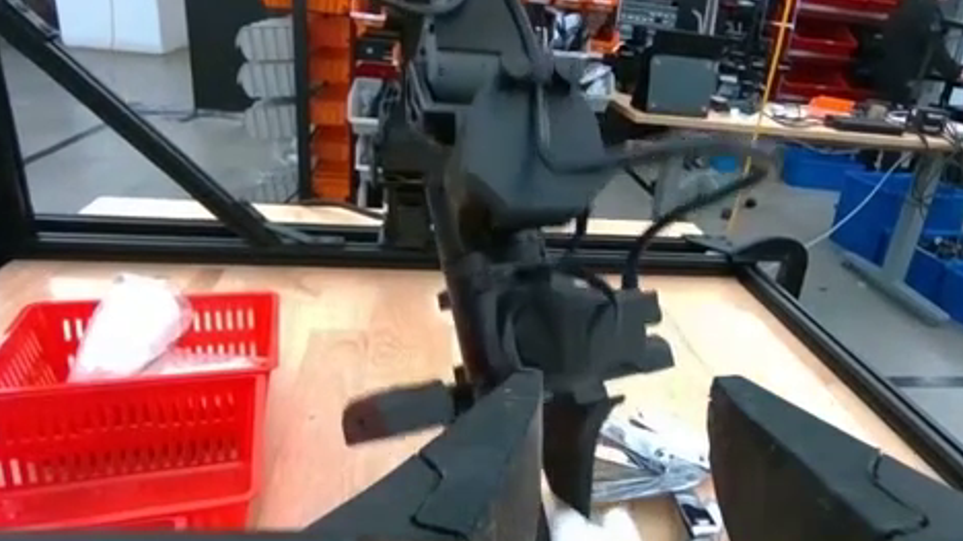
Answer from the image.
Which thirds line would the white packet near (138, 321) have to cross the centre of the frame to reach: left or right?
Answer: Right.
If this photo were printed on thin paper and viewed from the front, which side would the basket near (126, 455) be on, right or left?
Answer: Left.
